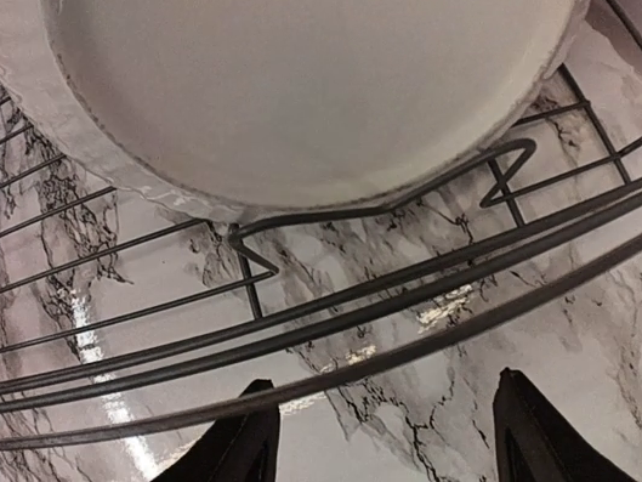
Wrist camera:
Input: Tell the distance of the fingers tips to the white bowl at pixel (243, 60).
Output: around 8.6 centimeters
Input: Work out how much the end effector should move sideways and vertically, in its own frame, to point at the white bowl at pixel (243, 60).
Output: 3.2 centimeters to the left, 7.4 centimeters up
